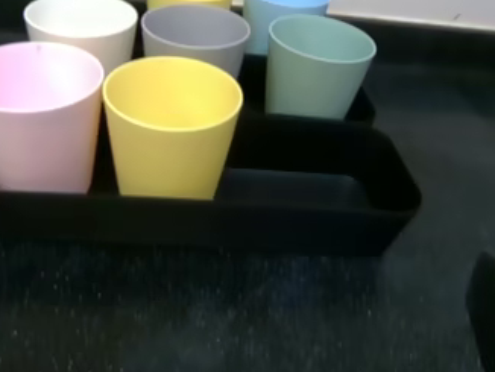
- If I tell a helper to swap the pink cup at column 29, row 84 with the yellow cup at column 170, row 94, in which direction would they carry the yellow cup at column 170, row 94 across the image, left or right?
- left
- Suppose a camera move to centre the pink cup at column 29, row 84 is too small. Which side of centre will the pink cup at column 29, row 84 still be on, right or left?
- left
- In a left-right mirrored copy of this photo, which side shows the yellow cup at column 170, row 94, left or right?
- right
